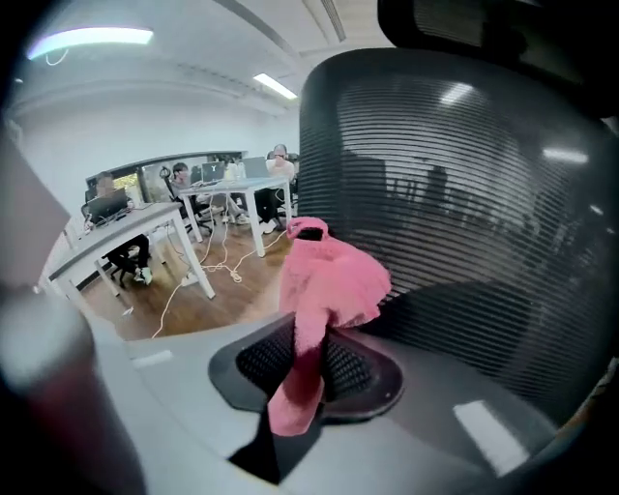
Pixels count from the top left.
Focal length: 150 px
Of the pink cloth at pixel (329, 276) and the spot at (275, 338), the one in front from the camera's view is the spot at (275, 338).
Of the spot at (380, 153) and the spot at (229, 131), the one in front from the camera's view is the spot at (380, 153).
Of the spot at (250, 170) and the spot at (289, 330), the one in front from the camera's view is the spot at (289, 330).
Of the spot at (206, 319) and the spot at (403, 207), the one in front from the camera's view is the spot at (403, 207).
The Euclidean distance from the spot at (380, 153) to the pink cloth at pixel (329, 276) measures 10 centimeters.
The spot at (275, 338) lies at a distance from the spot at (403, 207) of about 11 centimeters.
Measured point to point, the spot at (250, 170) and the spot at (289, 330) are 169 centimeters apart.
